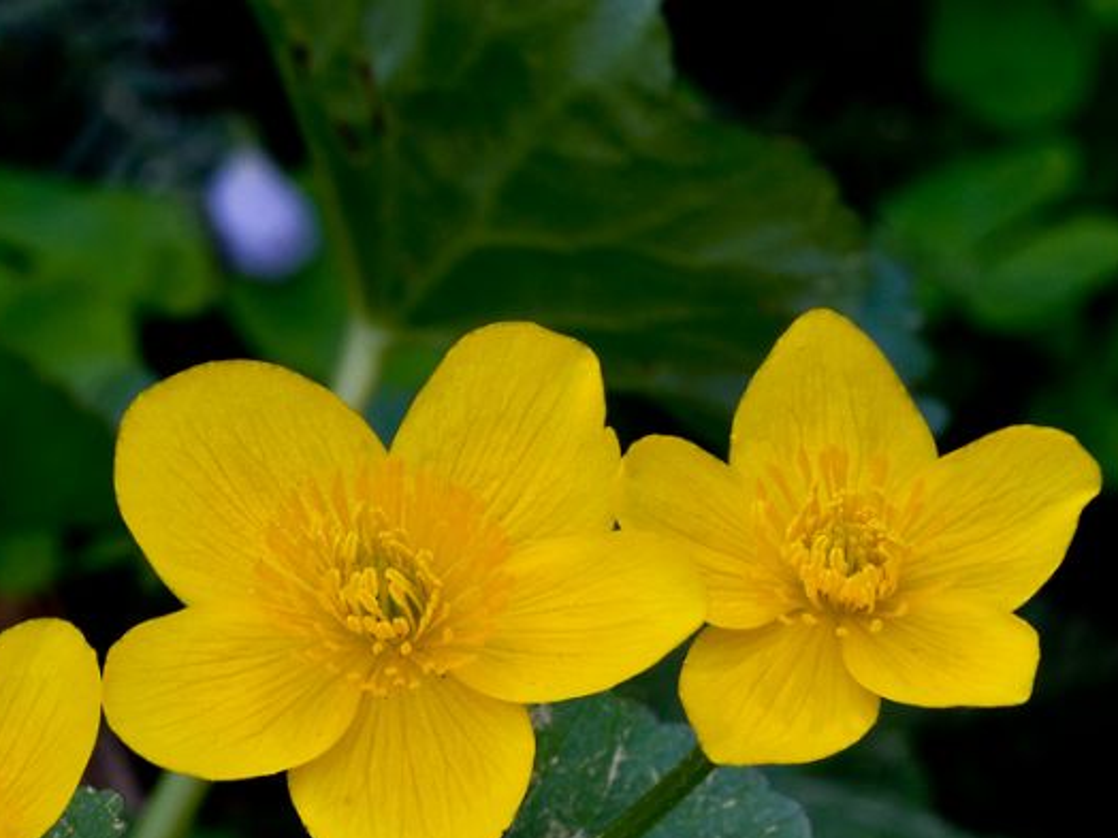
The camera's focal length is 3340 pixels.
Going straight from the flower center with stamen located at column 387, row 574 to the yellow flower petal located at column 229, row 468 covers 1.4 cm.
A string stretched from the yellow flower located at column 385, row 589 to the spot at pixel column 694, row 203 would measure 12.8 cm.
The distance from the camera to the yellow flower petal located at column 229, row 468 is 22.9 cm.
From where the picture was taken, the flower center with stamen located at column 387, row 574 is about 22.2 cm away.
